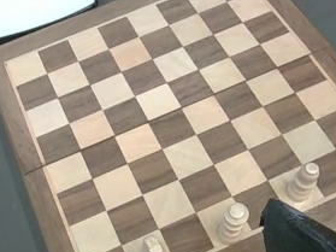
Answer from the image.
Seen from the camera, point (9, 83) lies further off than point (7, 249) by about 5.6 centimeters.
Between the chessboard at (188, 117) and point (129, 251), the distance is 12.3 centimeters.
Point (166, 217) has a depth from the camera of 35.5 centimeters.
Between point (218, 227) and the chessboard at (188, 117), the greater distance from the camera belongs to the chessboard at (188, 117).
